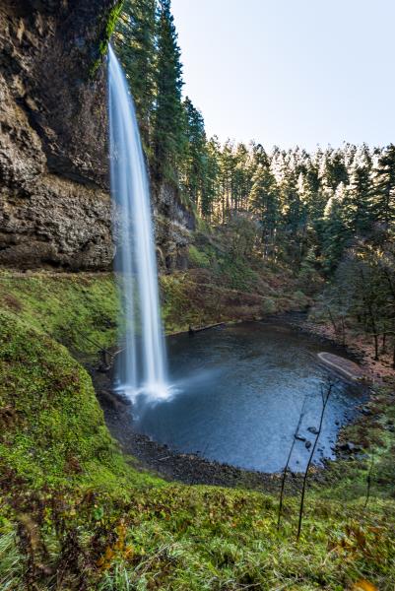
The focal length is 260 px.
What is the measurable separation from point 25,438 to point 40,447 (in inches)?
16.7

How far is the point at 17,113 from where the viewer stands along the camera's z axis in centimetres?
1497

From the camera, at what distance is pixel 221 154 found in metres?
57.4

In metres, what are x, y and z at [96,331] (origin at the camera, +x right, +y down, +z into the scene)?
(-7.48, 2.65, 19.22)

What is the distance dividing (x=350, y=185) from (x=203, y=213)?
2523 cm

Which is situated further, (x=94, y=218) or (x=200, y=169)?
(x=200, y=169)

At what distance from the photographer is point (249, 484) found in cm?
911

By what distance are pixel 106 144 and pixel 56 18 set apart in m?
7.10

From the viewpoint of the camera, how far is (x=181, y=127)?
2984 centimetres

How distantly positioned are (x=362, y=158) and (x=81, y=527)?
78422mm

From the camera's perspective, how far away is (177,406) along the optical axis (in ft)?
46.3

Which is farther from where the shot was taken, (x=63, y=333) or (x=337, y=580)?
(x=63, y=333)

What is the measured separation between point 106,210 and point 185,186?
25056 millimetres

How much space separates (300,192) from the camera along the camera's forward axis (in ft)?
198

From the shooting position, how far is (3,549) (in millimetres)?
2102

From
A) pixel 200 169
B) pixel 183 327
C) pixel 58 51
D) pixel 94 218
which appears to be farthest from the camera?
pixel 200 169

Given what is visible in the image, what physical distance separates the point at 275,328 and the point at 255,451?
817 inches

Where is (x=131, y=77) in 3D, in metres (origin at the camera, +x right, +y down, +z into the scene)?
(-6.29, -20.78, 24.81)

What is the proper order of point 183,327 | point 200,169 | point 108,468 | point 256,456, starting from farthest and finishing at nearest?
1. point 200,169
2. point 183,327
3. point 256,456
4. point 108,468

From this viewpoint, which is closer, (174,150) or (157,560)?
(157,560)

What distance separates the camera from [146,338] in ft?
71.5

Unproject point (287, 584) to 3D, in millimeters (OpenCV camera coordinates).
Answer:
(826, 2664, 2400)

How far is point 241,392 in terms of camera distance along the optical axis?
16.0 metres
